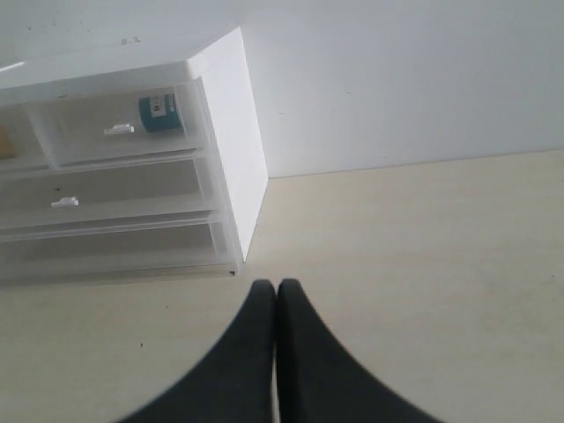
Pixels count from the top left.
- camera to the surface at (256, 226) distance pls
Tell me briefly.
- Close to 55.9 cm.
- camera to the surface at (285, 231) distance pls
Tell me briefly.
- It's about 53.9 cm away.
- am i right that the surface at (246, 242) is further from camera than the surface at (342, 101)
- no
- Roughly how far is the surface at (194, 319) from the surface at (101, 305) in the actual scene? Tell me briefly.
- The distance is about 11.9 cm.
- Please verify whether the lens is less than 25 cm from the surface at (194, 319).
- no
